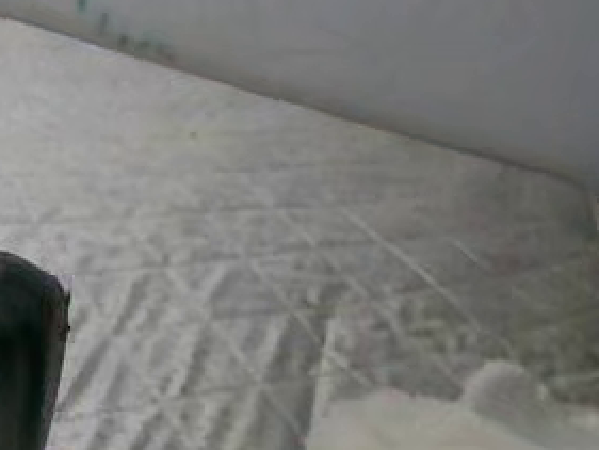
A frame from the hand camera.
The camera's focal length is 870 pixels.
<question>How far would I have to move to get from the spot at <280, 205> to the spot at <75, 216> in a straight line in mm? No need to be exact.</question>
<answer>250 mm</answer>
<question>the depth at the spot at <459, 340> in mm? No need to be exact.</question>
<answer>883 mm</answer>
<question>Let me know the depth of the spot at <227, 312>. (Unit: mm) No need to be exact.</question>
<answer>833 mm</answer>
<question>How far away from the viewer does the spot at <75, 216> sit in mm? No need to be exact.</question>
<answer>922 mm</answer>
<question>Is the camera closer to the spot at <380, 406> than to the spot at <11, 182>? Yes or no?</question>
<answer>yes</answer>
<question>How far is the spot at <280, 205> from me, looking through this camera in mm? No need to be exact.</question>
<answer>1048 mm</answer>
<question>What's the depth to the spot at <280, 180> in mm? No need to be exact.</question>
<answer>1113 mm</answer>
